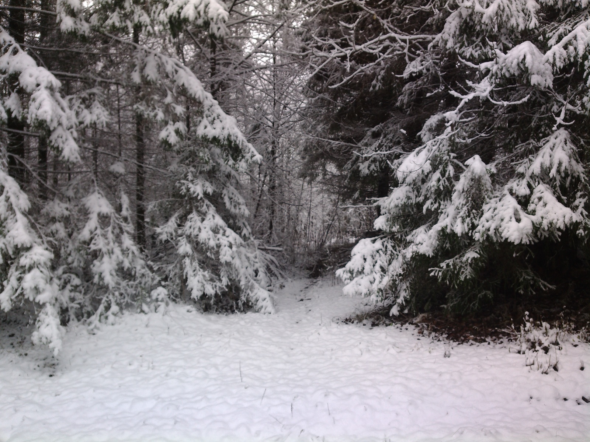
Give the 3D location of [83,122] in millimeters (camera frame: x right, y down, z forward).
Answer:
(-4010, -1874, 7004)

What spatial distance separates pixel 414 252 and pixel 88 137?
7225 mm

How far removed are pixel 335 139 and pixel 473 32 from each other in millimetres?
5592

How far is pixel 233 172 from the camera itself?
9.62 m

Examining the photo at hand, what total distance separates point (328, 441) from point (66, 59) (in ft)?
28.2

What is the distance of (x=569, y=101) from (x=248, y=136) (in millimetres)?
8331

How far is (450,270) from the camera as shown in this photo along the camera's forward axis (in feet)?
21.4

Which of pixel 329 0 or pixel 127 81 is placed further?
pixel 329 0

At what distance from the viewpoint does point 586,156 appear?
18.3 feet

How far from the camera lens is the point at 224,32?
21.5 feet

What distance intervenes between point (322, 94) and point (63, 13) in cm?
719

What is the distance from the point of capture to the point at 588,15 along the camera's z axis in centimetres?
550

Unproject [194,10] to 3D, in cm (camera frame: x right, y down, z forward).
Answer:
(-161, -337, 591)

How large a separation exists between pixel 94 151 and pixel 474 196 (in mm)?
7694

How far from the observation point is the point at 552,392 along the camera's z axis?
4570mm

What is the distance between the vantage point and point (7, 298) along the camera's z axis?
543 centimetres

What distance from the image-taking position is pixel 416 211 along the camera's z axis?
25.3 ft

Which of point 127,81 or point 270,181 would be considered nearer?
point 127,81

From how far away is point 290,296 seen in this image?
12547 mm

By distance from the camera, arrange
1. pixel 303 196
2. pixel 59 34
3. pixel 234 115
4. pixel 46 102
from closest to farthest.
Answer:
1. pixel 46 102
2. pixel 59 34
3. pixel 234 115
4. pixel 303 196

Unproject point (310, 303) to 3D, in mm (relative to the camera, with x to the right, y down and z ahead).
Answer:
(489, 2581, 11539)

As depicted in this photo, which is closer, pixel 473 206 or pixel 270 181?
pixel 473 206

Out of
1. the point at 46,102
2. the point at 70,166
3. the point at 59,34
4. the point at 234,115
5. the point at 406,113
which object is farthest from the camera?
the point at 234,115
